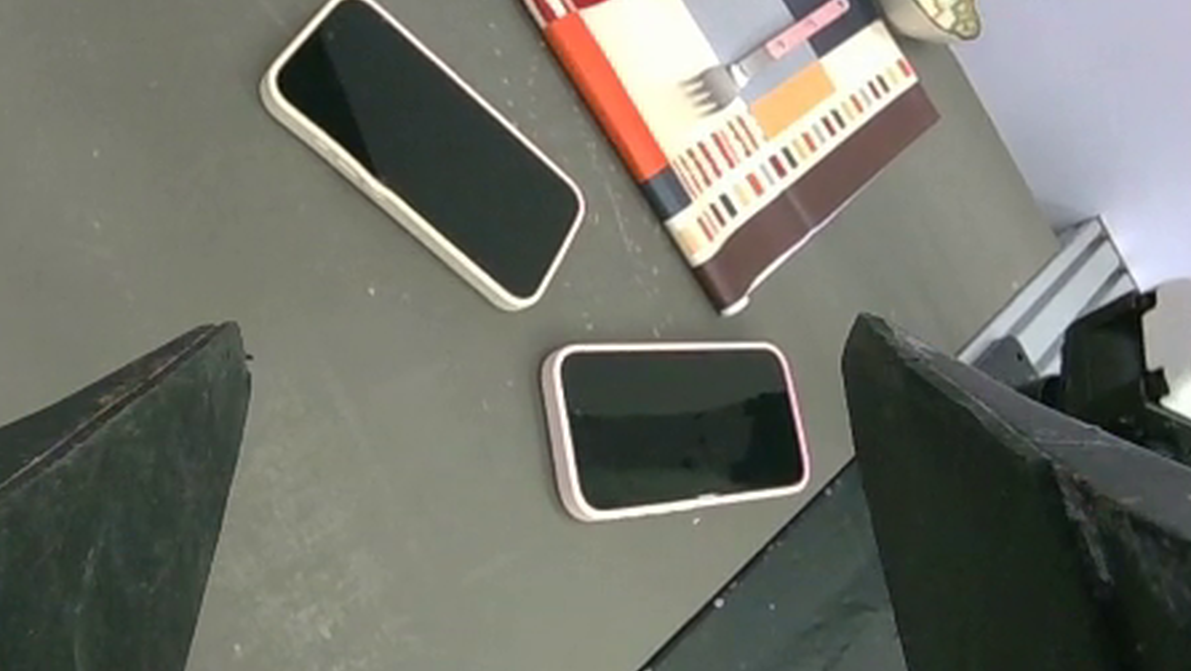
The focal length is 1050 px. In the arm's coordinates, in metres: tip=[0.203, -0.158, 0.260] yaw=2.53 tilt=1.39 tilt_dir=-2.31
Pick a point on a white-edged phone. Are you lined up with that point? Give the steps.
White-edged phone: at (660, 426)
Where the gripper would land if lowered straight down: (109, 570)
Error right in the image: about 0.229 m
Error up in the image: about 0.083 m
Image right, in the arm's axes = (cos(yaw), sin(yaw)) = (cos(2.53), sin(2.53)) = (-0.819, 0.574)
Image up, in the arm's axes = (-sin(yaw), cos(yaw)) = (-0.574, -0.819)
Move = error right * image right + error up * image up = 0.229 * (-0.819, 0.574) + 0.083 * (-0.574, -0.819) = (-0.235, 0.063) m
Target = tip + move = (0.203, -0.158) + (-0.235, 0.063) = (-0.032, -0.095) m
Length of the move = sqrt((-0.235)^2 + 0.063^2) = 0.243 m
Lined up (within 0.02 m)? 0.243 >= 0.02, so no
